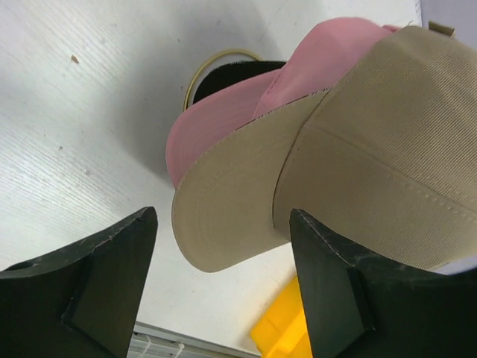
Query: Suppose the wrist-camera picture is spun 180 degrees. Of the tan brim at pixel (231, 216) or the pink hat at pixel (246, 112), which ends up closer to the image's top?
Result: the tan brim
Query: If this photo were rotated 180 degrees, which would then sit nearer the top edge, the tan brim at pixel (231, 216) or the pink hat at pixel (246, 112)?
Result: the tan brim
